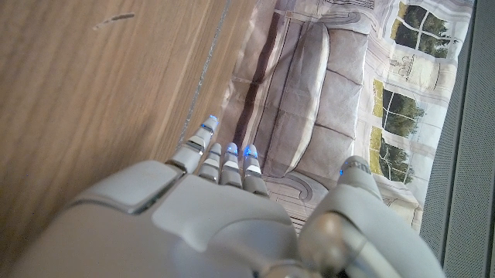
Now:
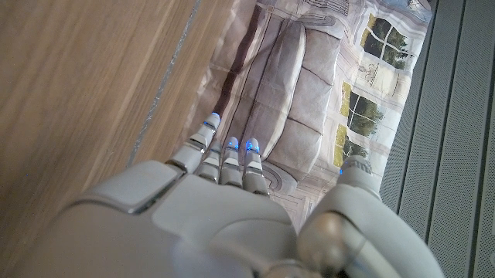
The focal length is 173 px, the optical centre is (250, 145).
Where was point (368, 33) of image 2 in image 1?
[399, 23]
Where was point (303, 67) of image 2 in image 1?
[328, 69]
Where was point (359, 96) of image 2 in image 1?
[393, 93]
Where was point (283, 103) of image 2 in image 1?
[309, 110]
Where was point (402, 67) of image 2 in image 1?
[444, 55]
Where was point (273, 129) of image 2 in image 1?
[300, 137]
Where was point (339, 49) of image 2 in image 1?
[367, 45]
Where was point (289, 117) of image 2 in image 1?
[317, 124]
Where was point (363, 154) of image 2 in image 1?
[403, 157]
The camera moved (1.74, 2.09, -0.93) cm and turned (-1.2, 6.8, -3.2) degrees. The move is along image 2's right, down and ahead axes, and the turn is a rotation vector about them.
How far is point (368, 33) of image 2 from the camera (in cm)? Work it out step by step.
In image 1: (399, 23)
Lens distortion: small, but non-square pixels can throw off triangulation
Depth by eye: about 76.9 cm
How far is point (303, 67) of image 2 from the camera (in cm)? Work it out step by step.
In image 1: (328, 69)
Lens distortion: small, but non-square pixels can throw off triangulation
Depth by eye: about 61.5 cm
